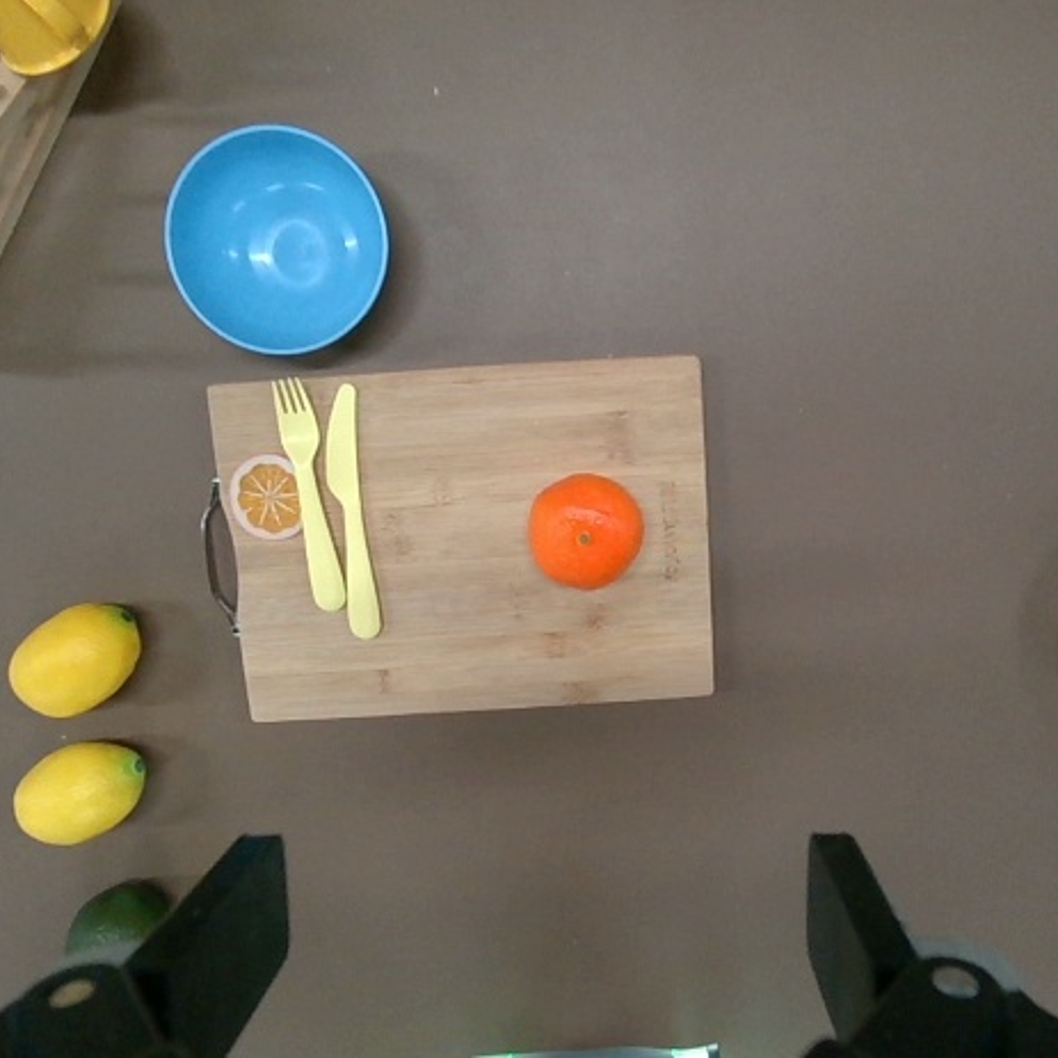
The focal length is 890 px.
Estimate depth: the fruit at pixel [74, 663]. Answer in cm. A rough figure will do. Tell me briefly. Maybe 58 centimetres.
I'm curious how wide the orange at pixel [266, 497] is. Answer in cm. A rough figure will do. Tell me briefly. My estimate is 4 centimetres.
